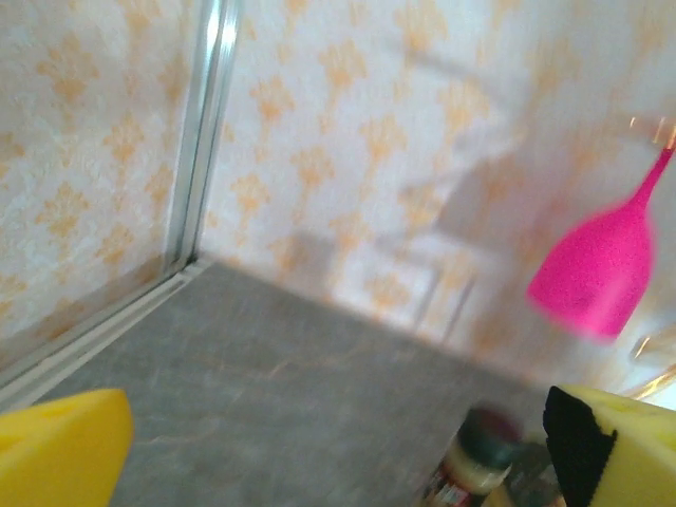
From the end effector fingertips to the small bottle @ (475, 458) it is 21.9 cm.
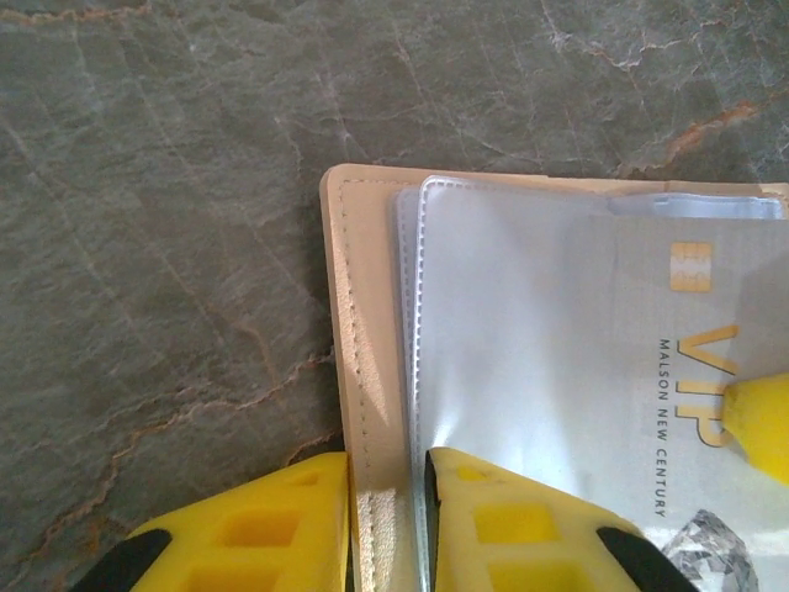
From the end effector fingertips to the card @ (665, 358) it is 7.4 cm.
